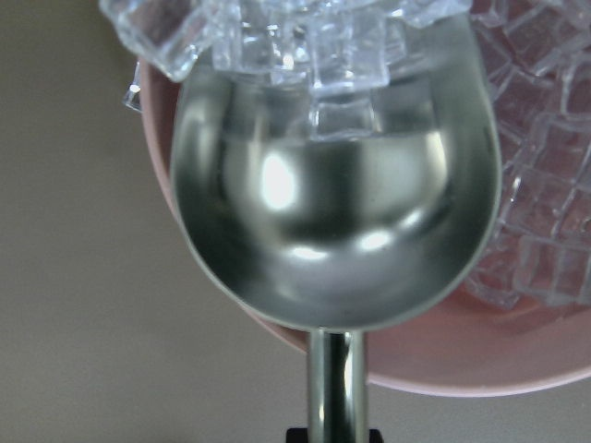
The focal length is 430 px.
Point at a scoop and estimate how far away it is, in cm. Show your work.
Location: (337, 239)
Opposite edges: (200, 263), (494, 215)
Apparent span = sqrt((494 - 200)**2 + (263 - 215)**2) = 298 px
Real span ~ 8.9 cm
Distance = focal length * real span / apparent span = 430 * 8.9 / 298 = 12.8 cm
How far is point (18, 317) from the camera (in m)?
0.237
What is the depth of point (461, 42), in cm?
13.6
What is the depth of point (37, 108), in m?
0.229
